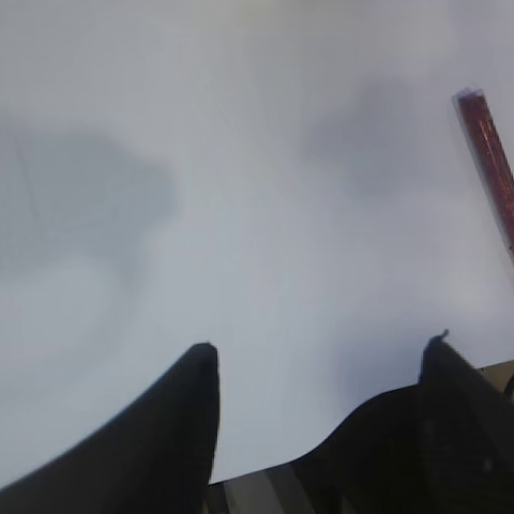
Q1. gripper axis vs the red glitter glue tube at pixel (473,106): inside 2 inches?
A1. No.

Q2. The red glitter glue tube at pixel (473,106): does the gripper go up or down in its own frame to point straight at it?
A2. Up.

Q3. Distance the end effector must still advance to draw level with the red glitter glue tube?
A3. 8.5 inches.

